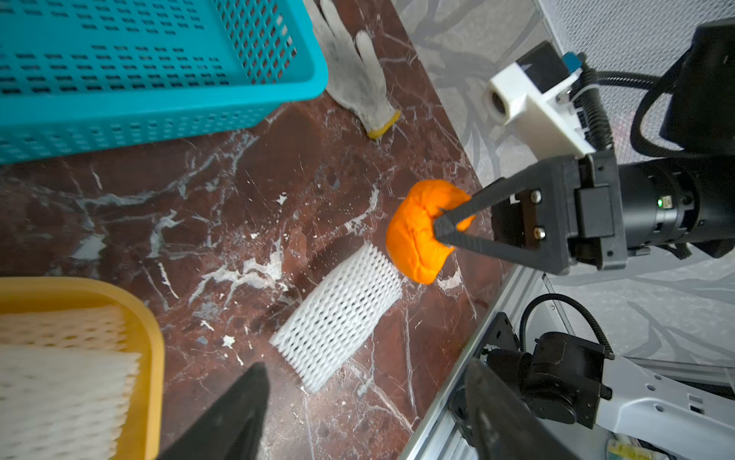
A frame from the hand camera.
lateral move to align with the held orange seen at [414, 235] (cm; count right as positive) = +3.5
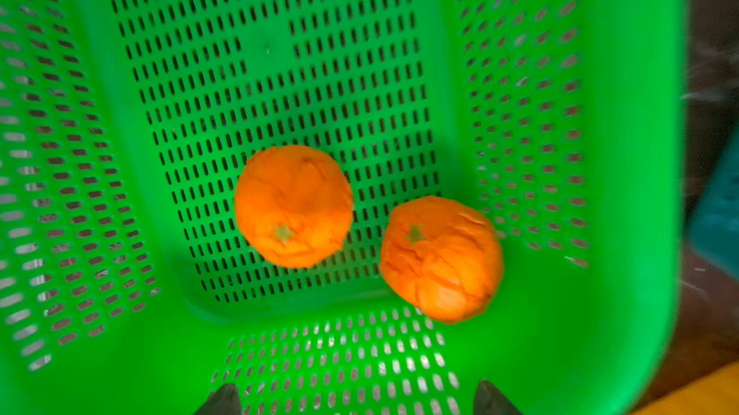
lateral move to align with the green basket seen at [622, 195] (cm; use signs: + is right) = +8.3
